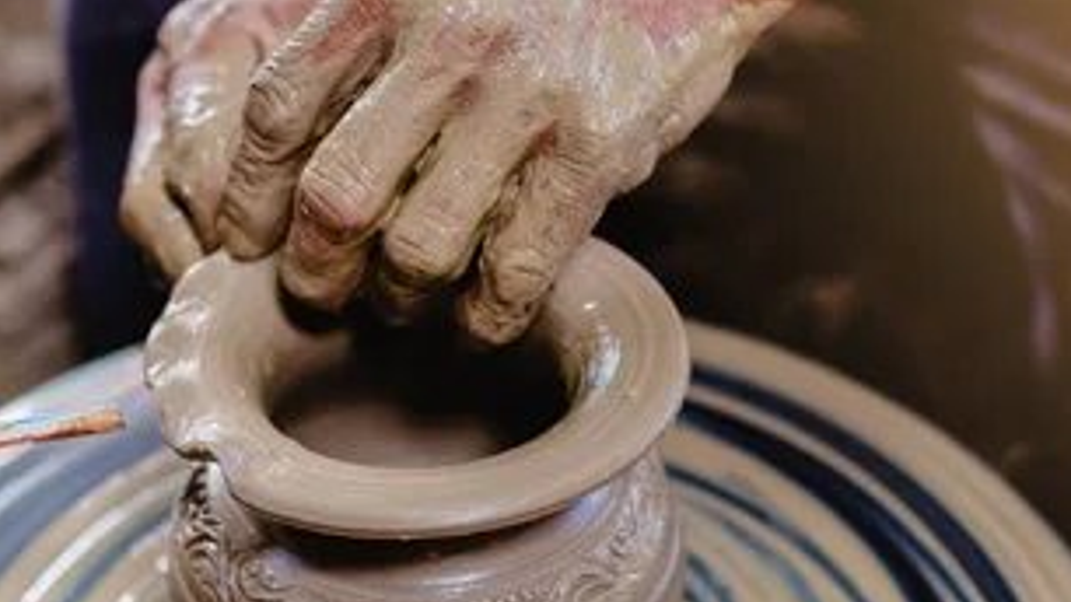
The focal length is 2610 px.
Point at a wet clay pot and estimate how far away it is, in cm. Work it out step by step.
Pixel: (425, 530)
Edges: (194, 481), (677, 579)
Size in the image = sqrt((677 - 194)^2 + (579 - 481)^2) = 493 px
Physical size: about 12.4 cm
Distance = focal length * physical size / size in the image = 2610 * 12.4 / 493 = 65.6 cm
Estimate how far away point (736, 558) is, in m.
0.78
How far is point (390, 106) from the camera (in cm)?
65.6
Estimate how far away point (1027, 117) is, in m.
0.88
